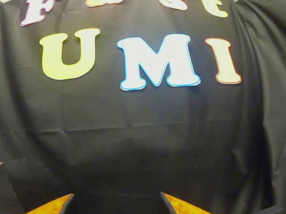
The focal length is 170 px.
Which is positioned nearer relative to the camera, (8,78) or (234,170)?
(8,78)

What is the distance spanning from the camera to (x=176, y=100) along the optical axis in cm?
74.3

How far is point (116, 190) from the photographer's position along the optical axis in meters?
0.705

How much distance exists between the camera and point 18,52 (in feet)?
2.279

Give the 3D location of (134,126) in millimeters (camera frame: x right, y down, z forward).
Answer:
(-34, 99, 727)

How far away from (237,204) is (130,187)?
26.44 inches

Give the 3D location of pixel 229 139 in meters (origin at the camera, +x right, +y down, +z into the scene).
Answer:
(0.443, 0.170, 0.759)

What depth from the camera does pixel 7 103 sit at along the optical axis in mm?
667

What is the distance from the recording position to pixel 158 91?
2.435 feet

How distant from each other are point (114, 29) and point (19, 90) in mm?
599

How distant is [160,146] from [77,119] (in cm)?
40.2

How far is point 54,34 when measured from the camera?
747 mm

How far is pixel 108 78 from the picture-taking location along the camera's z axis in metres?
0.746

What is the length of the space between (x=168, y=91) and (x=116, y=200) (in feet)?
2.138

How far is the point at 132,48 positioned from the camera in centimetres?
75.3

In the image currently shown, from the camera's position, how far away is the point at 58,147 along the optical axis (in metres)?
0.699

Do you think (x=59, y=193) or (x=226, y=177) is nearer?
(x=59, y=193)

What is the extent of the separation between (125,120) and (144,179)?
332mm

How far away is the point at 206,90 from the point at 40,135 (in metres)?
0.823

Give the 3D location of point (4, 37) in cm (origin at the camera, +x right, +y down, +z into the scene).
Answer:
(-78.5, -53.7, 66.8)
